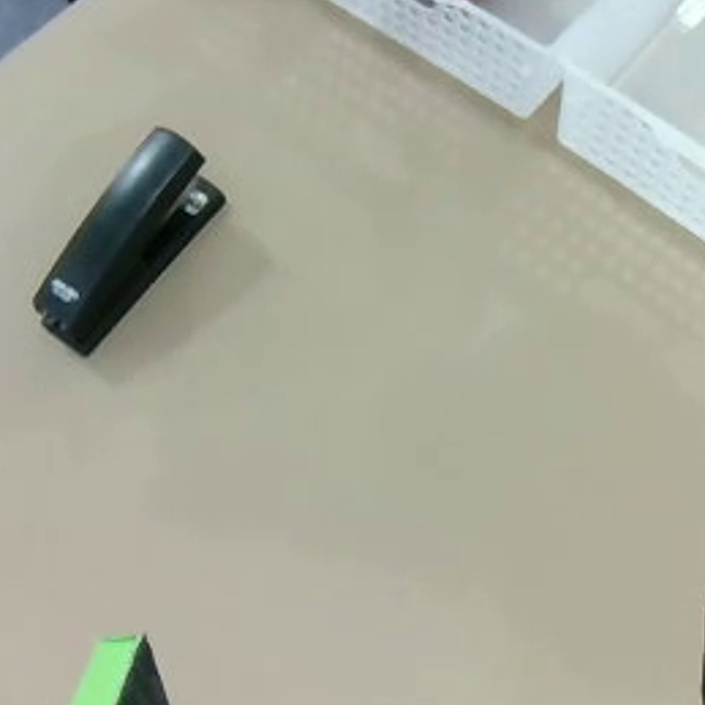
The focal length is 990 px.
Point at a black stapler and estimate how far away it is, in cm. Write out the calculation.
Location: (156, 200)
Edges: (47, 324), (200, 155)
Apparent size = sqrt((200 - 47)^2 + (324 - 155)^2) = 228 px
Real size: about 11.6 cm
Depth = focal length * real size / apparent size = 990 * 11.6 / 228 = 50.4 cm
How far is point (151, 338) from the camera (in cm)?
51.2
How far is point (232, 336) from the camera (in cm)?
51.2
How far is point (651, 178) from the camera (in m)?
0.52
